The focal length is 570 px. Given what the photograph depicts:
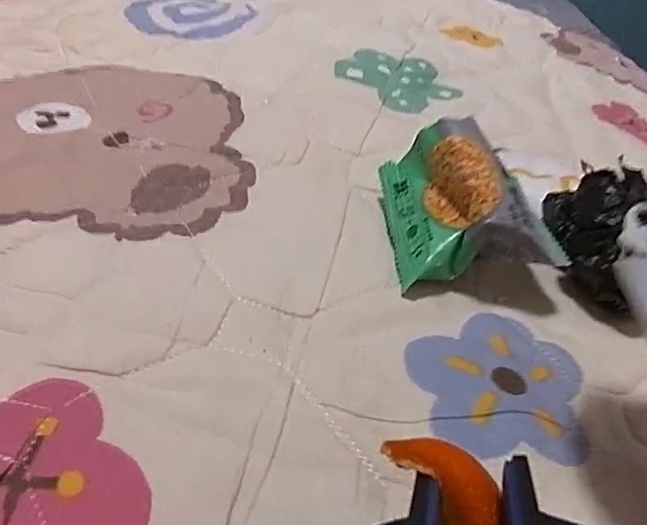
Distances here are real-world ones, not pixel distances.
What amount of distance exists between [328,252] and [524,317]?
91mm

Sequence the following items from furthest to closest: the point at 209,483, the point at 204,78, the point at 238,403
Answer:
the point at 204,78 → the point at 238,403 → the point at 209,483

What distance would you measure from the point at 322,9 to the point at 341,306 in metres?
0.380

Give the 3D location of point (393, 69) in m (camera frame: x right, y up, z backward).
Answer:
(0.048, 0.149, -0.422)

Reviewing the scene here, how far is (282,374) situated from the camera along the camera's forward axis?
7.64 inches

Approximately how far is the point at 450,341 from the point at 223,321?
0.089 m

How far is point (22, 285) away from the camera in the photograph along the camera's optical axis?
8.08 inches

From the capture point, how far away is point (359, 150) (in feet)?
1.058

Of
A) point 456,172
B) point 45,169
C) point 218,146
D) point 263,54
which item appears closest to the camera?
point 456,172

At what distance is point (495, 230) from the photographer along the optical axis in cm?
22.8

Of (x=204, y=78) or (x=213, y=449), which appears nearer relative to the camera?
(x=213, y=449)

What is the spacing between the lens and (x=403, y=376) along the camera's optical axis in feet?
0.662

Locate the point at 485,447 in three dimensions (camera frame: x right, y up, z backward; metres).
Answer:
(0.054, -0.062, -0.180)

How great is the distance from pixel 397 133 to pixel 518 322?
15.7 centimetres

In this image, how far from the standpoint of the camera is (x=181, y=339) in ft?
0.652

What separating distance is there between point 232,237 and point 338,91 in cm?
17.3

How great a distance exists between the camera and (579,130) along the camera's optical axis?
0.414 metres

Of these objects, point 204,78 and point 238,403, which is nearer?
point 238,403

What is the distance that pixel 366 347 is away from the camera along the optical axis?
0.212m

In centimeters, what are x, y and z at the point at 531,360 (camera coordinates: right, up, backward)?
(8.4, -3.9, -21.9)

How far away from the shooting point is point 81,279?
213mm
